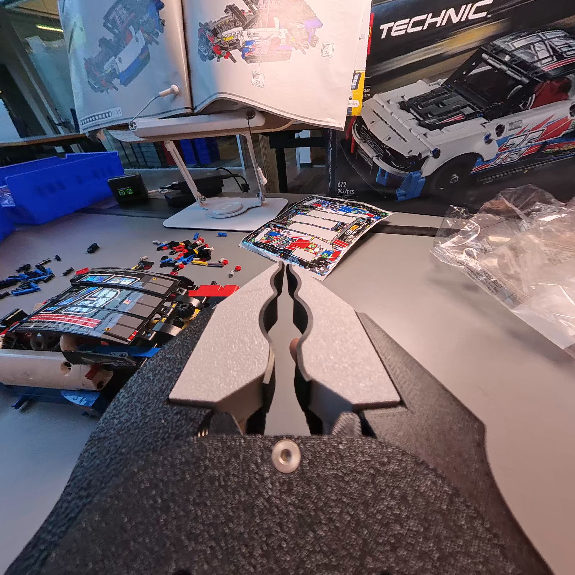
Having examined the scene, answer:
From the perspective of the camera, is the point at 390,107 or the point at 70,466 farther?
the point at 390,107

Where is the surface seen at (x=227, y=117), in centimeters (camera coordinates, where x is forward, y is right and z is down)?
(34.5, -8.5, -24.3)

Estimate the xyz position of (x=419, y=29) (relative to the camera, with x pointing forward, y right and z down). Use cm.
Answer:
(29.5, 16.1, -31.5)

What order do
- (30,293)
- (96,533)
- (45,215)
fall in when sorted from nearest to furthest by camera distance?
(96,533) → (30,293) → (45,215)

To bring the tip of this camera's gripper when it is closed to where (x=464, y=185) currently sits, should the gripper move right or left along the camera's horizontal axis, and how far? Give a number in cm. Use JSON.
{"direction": "right", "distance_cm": 26.4}

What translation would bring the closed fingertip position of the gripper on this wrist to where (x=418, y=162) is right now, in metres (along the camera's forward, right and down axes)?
(0.217, 0.200, -0.177)

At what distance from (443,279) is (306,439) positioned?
0.929 ft

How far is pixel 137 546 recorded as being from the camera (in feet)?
0.127

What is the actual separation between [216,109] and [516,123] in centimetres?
39.1

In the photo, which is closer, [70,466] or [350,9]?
[70,466]

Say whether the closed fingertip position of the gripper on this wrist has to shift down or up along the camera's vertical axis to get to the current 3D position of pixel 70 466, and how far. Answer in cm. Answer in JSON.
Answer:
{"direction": "down", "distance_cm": 13.2}

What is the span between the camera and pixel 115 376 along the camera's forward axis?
0.182 meters

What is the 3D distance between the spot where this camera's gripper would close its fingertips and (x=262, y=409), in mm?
107

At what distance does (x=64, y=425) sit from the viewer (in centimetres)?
18.0

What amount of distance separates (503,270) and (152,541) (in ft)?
0.966

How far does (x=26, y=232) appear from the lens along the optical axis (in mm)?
519

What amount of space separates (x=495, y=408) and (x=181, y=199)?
2.081 ft

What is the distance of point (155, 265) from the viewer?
359 millimetres

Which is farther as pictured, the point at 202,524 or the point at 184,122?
the point at 184,122

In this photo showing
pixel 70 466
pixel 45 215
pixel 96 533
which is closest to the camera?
pixel 96 533

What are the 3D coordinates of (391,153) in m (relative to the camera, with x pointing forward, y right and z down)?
(0.380, 0.164, -0.211)

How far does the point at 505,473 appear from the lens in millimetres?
135

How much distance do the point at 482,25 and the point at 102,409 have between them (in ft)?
1.730

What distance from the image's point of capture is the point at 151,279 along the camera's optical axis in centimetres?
20.6

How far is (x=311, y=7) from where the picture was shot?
30.7cm

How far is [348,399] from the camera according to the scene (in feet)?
0.210

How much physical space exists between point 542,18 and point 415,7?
129mm
